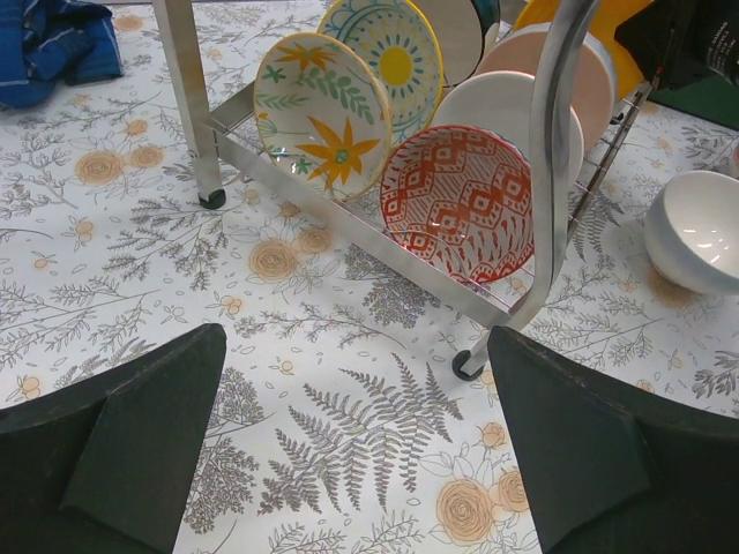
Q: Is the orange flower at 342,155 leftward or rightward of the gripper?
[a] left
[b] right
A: [a] left
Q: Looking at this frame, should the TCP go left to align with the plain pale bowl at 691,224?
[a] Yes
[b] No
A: [b] No
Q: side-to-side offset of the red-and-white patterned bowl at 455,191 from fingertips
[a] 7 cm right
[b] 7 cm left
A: [a] 7 cm right
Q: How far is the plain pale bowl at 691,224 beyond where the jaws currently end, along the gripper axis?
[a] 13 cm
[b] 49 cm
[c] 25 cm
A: [c] 25 cm
